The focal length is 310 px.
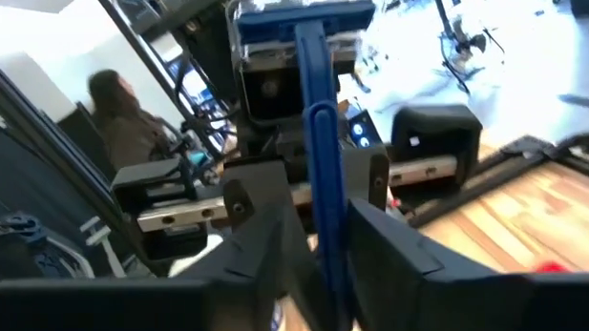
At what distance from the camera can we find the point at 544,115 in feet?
6.838

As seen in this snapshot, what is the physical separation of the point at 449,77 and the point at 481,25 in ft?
1.752

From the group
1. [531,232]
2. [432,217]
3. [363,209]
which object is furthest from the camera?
[432,217]

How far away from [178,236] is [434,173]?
0.497ft

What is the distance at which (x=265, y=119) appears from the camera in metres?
0.175

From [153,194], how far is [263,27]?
111 millimetres

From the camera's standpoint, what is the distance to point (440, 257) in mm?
65

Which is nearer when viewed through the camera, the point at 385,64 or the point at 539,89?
the point at 539,89

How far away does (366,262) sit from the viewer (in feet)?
0.287

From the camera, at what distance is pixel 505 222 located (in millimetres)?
505

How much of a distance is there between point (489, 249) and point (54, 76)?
8.885 ft

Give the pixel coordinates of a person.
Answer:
[120, 116]

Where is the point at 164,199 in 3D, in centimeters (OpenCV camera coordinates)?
(-7.2, 1.9, 17.2)

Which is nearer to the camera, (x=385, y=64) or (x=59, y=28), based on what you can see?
(x=59, y=28)

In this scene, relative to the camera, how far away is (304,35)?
0.101 m

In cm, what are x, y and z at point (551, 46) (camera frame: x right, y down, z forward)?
(227.2, -105.6, 274.4)

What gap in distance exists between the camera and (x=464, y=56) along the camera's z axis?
2.866 metres

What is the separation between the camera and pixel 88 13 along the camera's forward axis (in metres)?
2.186
